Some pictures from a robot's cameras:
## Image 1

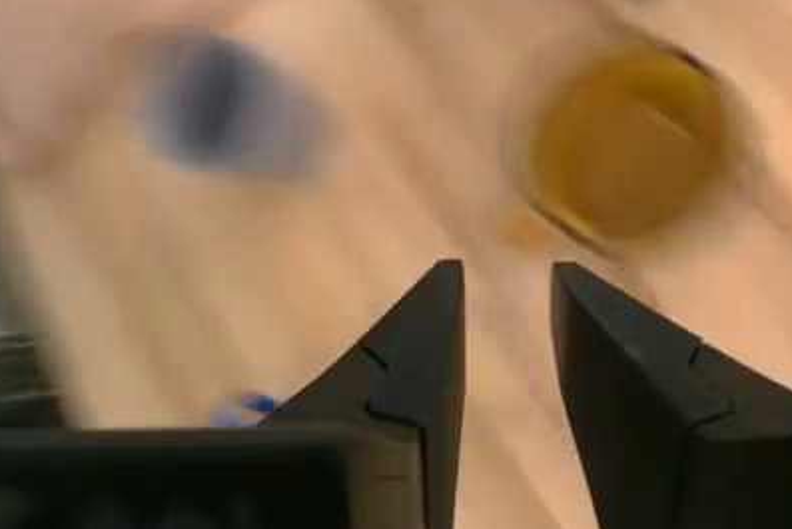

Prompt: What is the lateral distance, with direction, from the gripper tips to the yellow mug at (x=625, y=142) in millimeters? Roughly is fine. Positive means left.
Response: -93

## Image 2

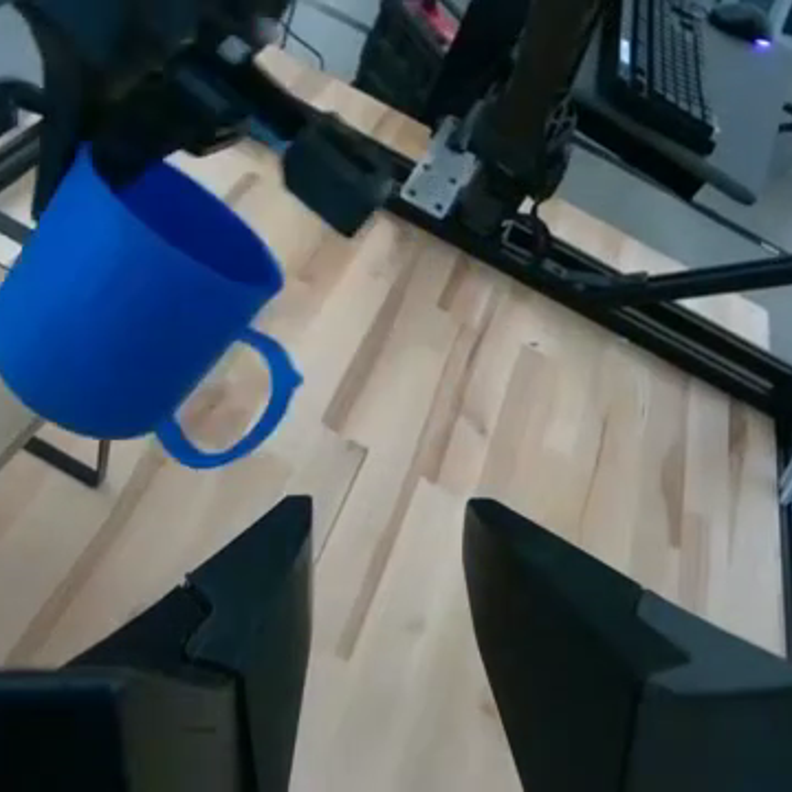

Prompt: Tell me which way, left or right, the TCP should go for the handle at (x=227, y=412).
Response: left

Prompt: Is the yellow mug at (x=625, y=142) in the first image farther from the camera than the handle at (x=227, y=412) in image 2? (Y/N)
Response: N.

